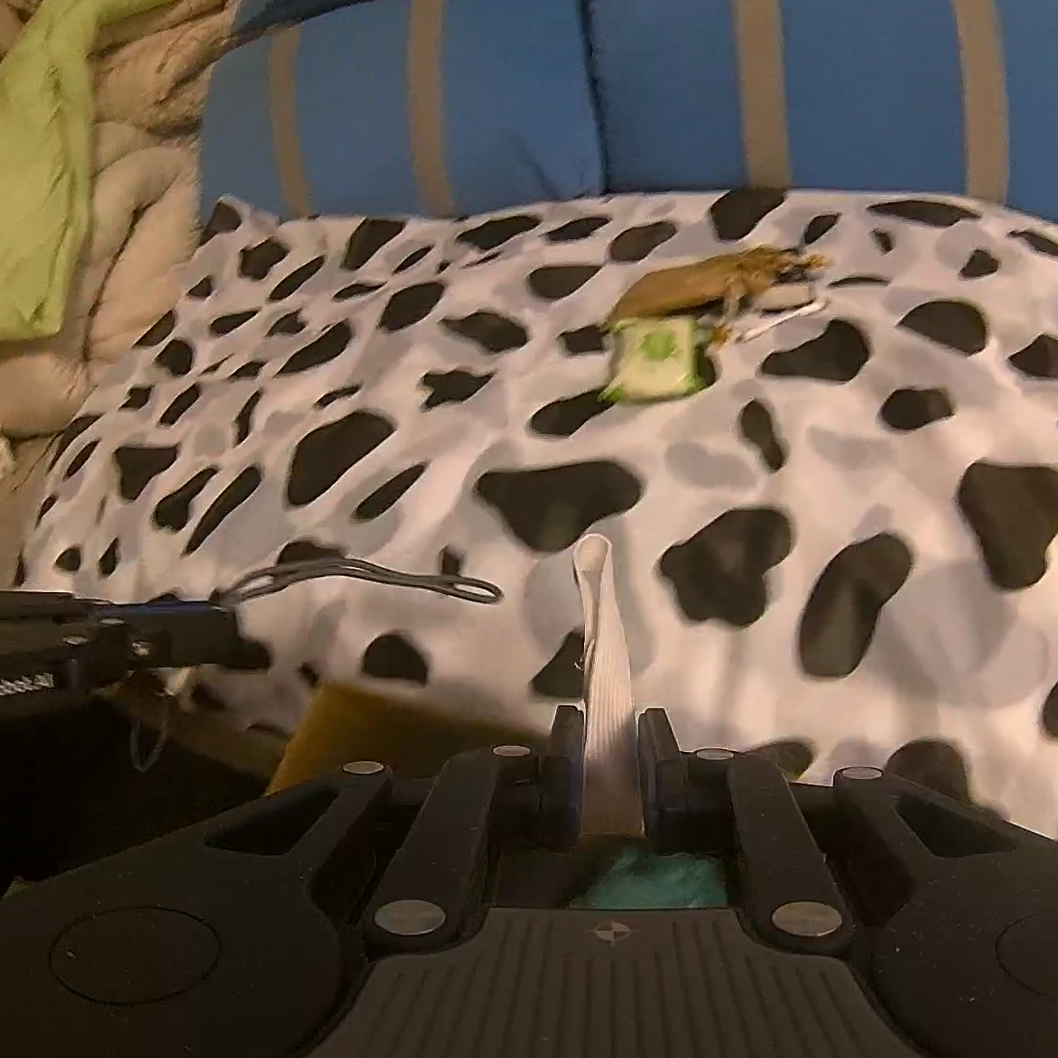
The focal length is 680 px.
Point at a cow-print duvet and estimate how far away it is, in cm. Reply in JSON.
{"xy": [998, 527], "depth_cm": 30.7}
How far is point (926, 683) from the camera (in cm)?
28.3
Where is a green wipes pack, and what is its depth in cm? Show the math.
Position in the image: (653, 357)
Opposite edges: (612, 360), (696, 357)
Size in pixels = √((696 − 612)² + (360 − 357)²) = 84 px
Physical size ≈ 5.8 cm
Distance from the camera = focal length × physical size ÷ size in pixels = 680 × 5.8 ÷ 84 = 47.0 cm
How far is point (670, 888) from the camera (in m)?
0.272
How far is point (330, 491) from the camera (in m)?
0.449
